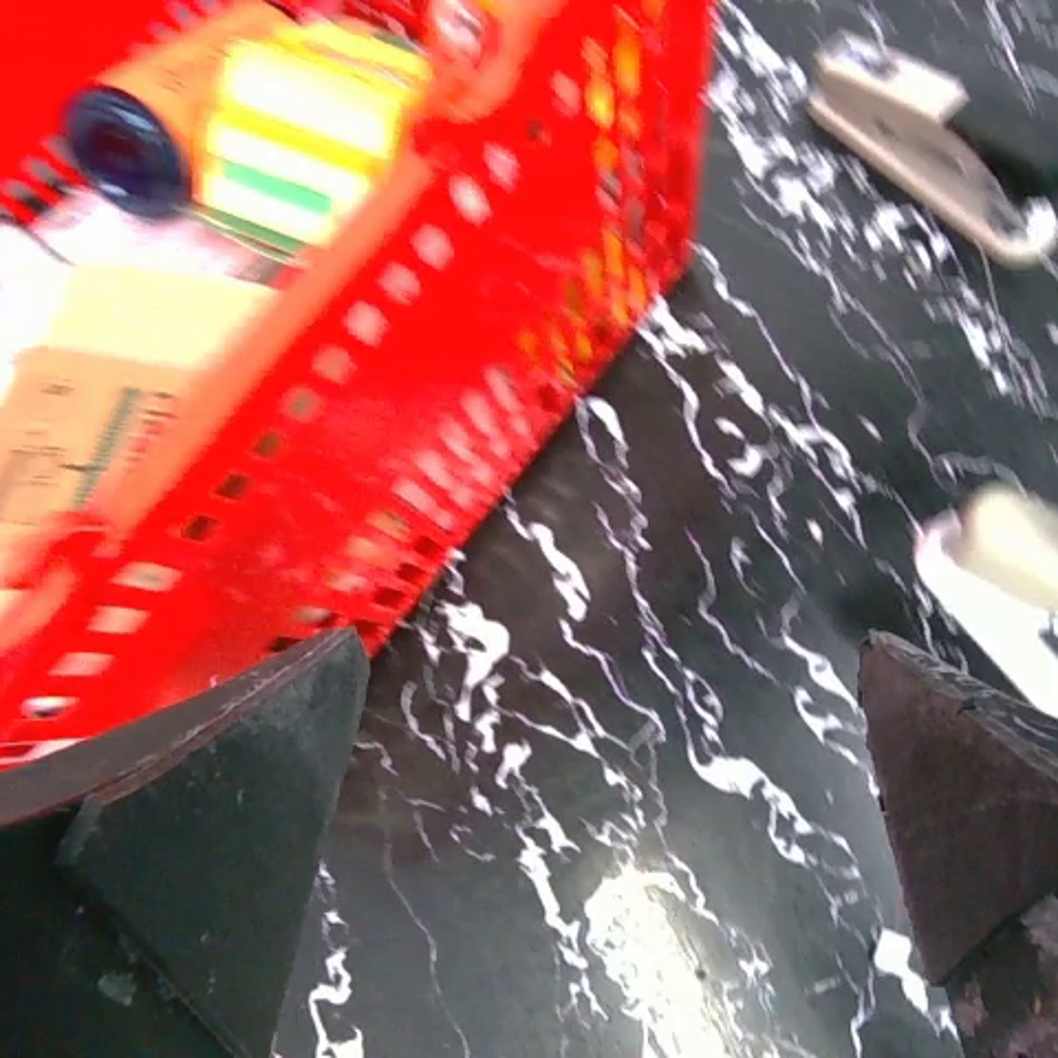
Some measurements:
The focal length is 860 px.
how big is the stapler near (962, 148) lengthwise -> about 5.9 inches
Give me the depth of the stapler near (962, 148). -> about 16.1 inches
